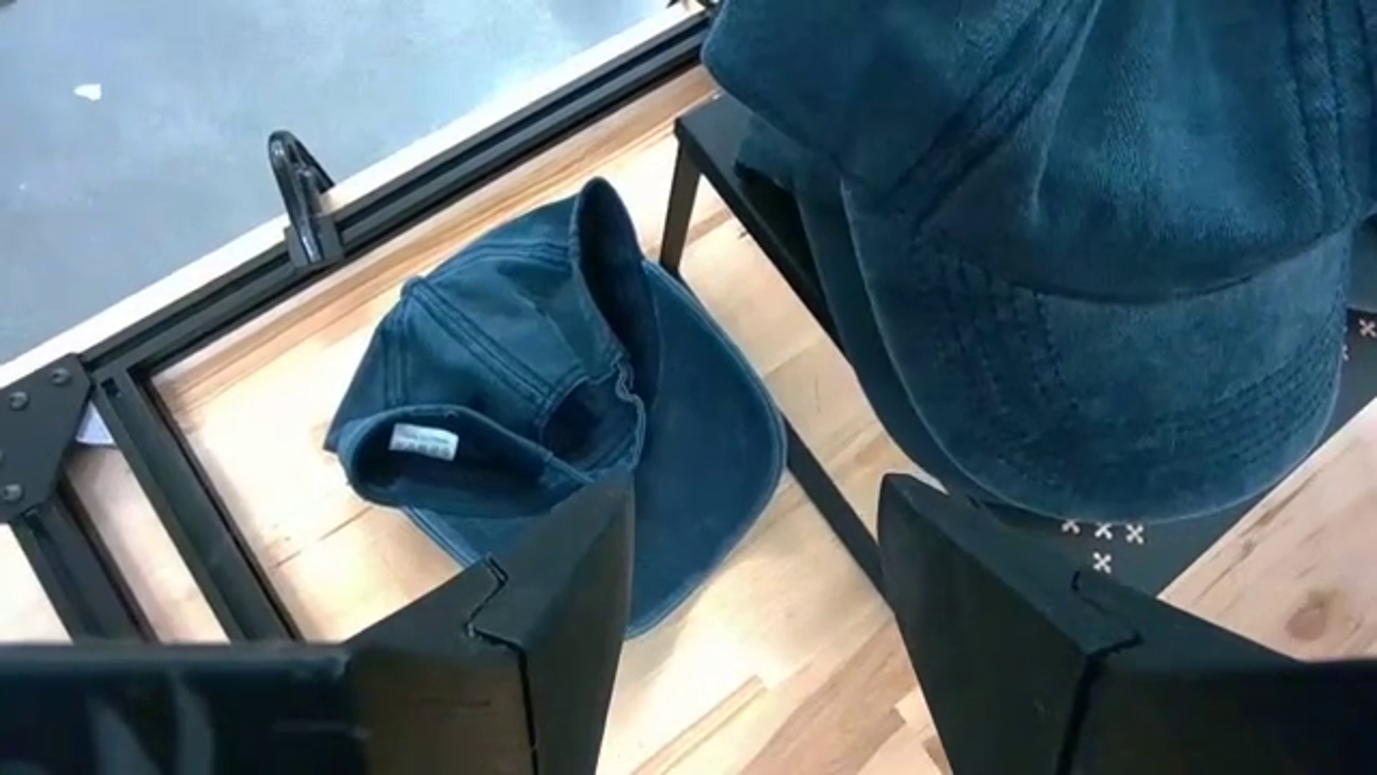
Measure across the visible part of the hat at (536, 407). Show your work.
Physical size ≈ 20.8 cm
Edges: (433, 273), (683, 596)
Size in pixels = sqrt((683 - 433)^2 + (596 - 273)^2) = 408 px
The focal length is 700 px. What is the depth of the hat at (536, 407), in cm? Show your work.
Distance = focal length * physical size / size in pixels = 700 * 20.8 / 408 = 35.7 cm
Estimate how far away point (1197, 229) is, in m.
0.154
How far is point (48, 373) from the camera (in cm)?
32.7
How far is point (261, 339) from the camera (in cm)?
36.2
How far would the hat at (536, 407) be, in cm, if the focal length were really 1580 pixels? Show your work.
Distance = focal length * physical size / size in pixels = 1580 * 20.8 / 408 = 80.5 cm
